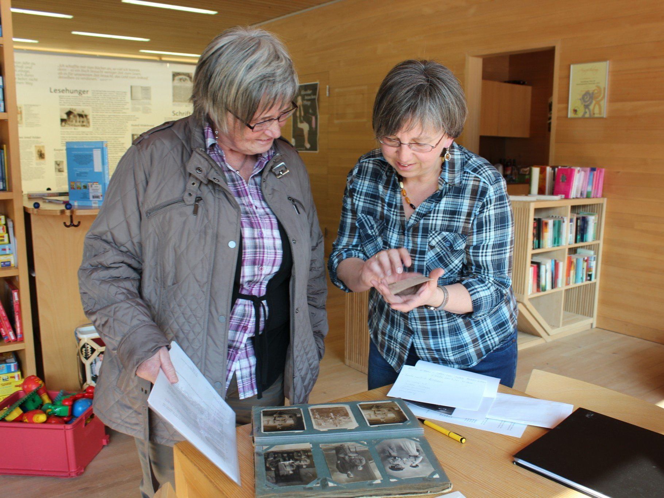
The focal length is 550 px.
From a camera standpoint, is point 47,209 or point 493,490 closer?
point 493,490

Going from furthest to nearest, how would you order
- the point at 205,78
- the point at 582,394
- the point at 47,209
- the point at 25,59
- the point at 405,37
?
the point at 25,59, the point at 405,37, the point at 47,209, the point at 582,394, the point at 205,78

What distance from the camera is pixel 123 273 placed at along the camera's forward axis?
4.46 ft

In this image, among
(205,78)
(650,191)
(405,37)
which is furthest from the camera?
(405,37)

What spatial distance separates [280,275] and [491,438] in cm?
66

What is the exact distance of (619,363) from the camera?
13.1 ft

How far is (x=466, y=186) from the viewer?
4.96 ft

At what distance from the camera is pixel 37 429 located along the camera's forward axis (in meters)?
2.50

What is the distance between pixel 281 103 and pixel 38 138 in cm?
831

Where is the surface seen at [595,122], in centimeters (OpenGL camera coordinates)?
(224, 108, -471)

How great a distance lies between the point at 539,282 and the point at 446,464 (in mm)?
3736

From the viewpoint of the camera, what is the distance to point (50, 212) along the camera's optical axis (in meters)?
2.91

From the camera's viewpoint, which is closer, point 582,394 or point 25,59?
point 582,394

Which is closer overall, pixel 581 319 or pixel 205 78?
pixel 205 78

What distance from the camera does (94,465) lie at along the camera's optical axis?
266 centimetres

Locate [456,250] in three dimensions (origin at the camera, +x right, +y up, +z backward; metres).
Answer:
(0.35, -0.01, -1.56)

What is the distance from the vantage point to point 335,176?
24.3 feet

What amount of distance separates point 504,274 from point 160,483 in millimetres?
1105

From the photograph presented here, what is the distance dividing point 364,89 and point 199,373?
235 inches

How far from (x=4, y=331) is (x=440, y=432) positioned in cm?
265

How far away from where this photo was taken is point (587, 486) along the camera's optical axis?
3.30 ft

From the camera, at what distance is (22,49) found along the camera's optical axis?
31.7 ft

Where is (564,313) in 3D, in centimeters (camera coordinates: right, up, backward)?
(213, -59, -508)
